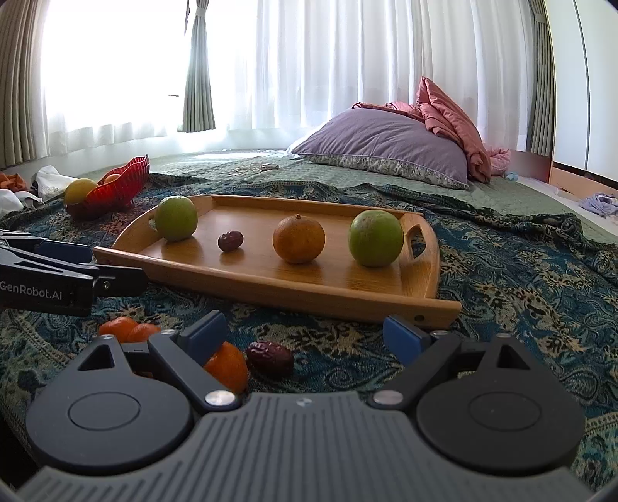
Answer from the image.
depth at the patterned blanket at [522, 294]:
0.239 meters
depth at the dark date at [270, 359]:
0.164 meters
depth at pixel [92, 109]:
1.021 meters
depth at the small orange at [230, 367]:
0.143 meters
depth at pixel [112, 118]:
1.163 meters
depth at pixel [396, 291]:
0.249 meters
